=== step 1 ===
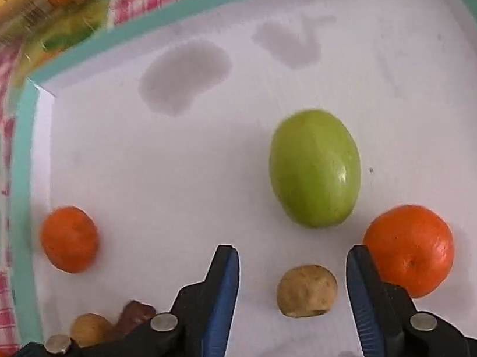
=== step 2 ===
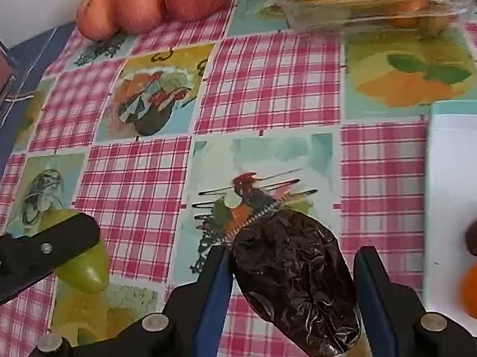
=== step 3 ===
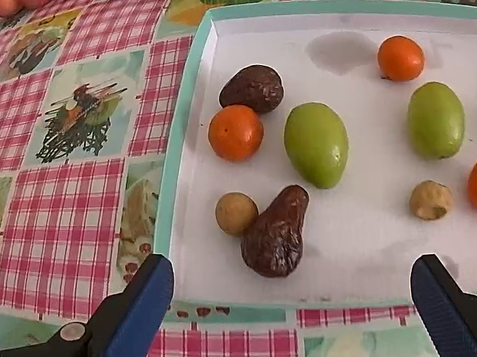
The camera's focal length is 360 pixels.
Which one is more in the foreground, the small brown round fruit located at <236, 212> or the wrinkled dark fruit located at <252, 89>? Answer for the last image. small brown round fruit
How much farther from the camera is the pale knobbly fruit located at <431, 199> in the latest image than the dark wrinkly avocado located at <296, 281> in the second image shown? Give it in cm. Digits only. 8.8
